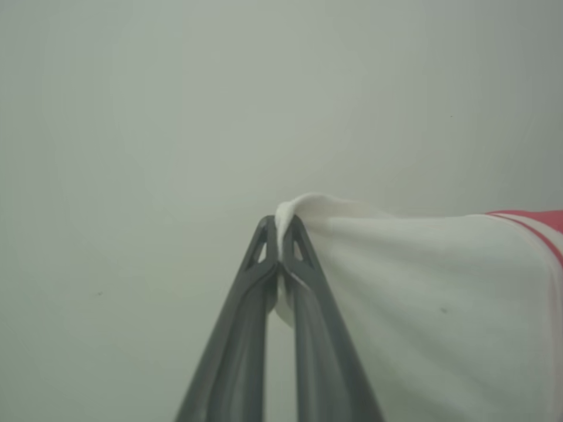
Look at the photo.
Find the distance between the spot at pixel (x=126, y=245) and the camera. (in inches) 20.2 inches
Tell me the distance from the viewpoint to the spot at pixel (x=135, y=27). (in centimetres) 49.9 centimetres
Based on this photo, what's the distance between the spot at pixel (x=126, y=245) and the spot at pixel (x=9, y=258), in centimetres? 20.1 centimetres
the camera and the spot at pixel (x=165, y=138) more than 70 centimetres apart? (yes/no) No
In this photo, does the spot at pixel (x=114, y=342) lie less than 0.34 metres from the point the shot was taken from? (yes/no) No
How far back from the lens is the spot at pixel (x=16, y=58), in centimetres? 48.6 centimetres
